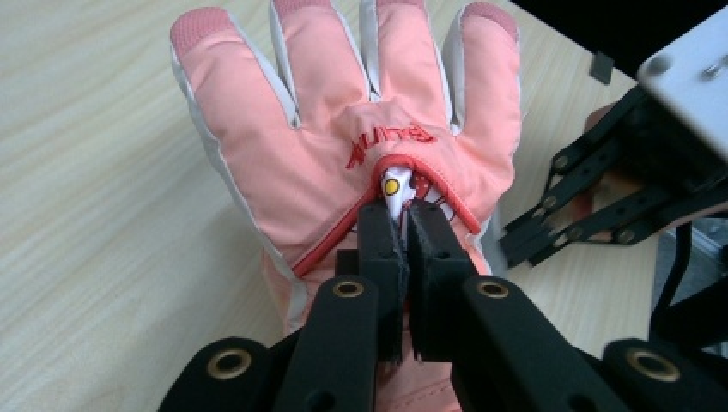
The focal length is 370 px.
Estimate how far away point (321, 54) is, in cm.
11.6
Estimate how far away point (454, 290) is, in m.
0.08
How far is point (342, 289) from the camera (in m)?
0.07
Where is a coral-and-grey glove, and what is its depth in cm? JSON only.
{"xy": [387, 122], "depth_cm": 10.7}
